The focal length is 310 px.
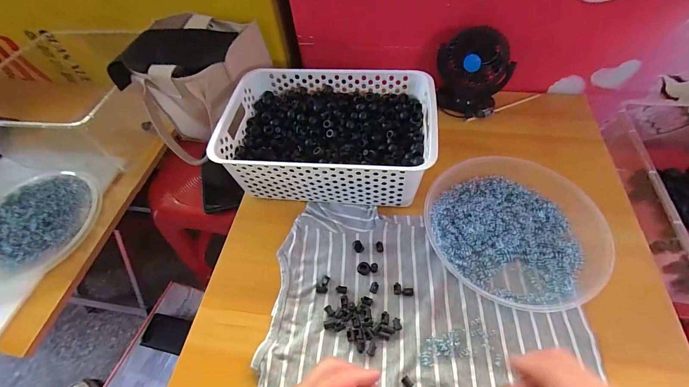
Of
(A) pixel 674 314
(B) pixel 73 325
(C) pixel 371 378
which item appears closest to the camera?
(C) pixel 371 378

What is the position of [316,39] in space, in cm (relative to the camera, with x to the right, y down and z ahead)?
(-5.7, -30.9, 62.6)

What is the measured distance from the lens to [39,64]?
0.793m

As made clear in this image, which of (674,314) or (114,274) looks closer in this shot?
(674,314)

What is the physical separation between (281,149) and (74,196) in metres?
0.415

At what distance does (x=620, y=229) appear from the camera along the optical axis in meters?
0.443

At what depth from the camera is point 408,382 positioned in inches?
13.80

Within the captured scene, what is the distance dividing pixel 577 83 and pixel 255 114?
594 millimetres

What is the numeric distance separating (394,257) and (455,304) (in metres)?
0.097

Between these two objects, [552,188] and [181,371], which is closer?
[181,371]

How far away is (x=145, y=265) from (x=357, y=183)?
2.593ft

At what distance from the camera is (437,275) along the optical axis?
41.9cm

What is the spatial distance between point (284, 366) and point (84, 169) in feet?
2.067

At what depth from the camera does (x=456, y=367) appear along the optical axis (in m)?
0.358

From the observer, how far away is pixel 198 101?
540 millimetres

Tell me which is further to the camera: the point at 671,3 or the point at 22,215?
the point at 22,215

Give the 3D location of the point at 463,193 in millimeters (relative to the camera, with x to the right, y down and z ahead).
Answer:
(182, 0, 475)

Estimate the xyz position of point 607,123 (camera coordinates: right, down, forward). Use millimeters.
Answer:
(532, -142, 630)

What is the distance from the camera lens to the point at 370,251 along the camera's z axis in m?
0.446

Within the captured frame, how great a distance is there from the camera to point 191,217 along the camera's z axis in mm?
716

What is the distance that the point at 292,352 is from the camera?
1.242 feet

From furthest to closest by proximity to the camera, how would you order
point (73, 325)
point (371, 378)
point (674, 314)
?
point (73, 325), point (674, 314), point (371, 378)

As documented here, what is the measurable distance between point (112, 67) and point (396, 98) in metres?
0.469
